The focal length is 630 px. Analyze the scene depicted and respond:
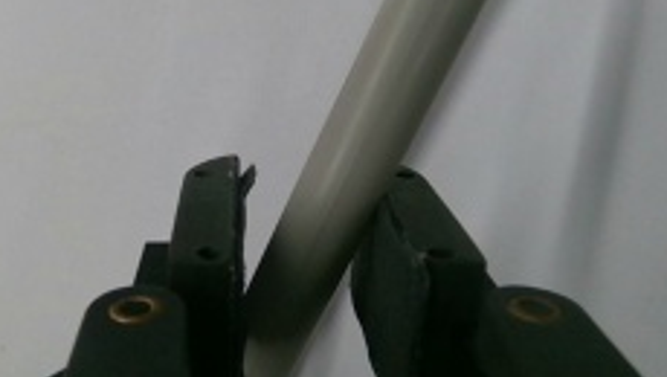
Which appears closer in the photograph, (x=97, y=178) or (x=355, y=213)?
(x=355, y=213)

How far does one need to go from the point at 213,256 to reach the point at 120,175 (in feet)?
0.56

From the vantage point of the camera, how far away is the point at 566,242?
0.16 metres

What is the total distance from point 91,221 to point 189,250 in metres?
0.18

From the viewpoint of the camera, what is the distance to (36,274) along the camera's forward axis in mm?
246

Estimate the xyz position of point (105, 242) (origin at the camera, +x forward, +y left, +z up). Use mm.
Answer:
(231, 87, -21)

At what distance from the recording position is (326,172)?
94 mm

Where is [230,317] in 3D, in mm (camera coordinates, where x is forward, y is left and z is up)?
(79, 13, -16)

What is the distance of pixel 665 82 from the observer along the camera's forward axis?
0.508ft

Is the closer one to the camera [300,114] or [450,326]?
[450,326]

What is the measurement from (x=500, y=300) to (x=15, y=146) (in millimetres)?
265

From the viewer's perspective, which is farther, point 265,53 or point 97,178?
point 97,178

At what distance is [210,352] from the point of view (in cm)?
7.9

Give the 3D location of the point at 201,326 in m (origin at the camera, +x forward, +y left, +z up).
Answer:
(0.078, 0.017, -0.017)

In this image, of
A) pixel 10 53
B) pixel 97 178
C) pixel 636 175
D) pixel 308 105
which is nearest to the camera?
pixel 636 175

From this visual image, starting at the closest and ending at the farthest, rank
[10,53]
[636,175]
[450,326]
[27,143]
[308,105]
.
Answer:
[450,326] < [636,175] < [308,105] < [27,143] < [10,53]

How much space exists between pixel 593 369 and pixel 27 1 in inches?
12.88

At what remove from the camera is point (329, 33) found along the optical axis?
0.20 m

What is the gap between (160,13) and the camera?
0.821 ft

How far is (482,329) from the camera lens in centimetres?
7.6

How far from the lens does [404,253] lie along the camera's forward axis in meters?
0.08

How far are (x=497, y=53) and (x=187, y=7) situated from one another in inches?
5.00
